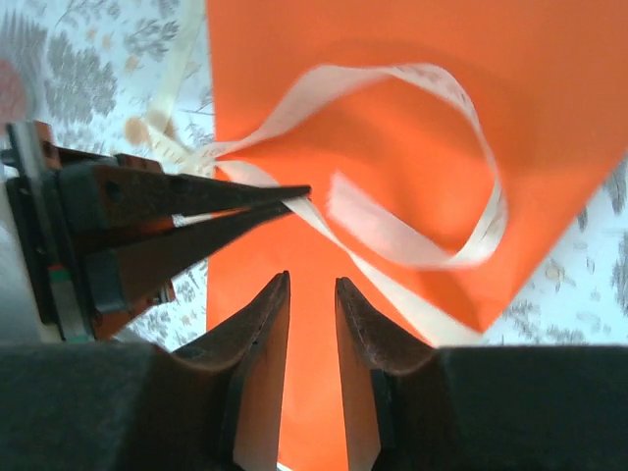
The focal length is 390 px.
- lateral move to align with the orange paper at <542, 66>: right: 104 mm
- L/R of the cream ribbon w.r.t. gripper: right
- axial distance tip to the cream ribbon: 68 mm
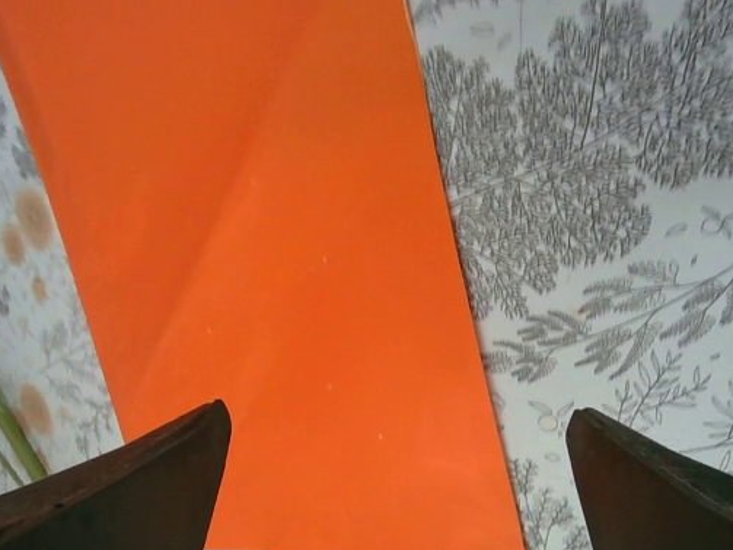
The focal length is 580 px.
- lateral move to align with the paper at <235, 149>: left: 81 mm
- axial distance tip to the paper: 172 mm
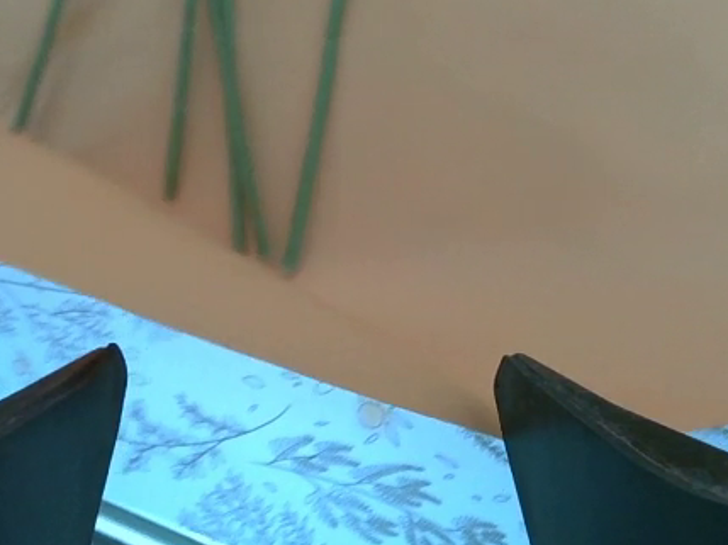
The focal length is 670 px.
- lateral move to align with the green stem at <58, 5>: left: 113 mm
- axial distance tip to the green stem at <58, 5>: 198 mm
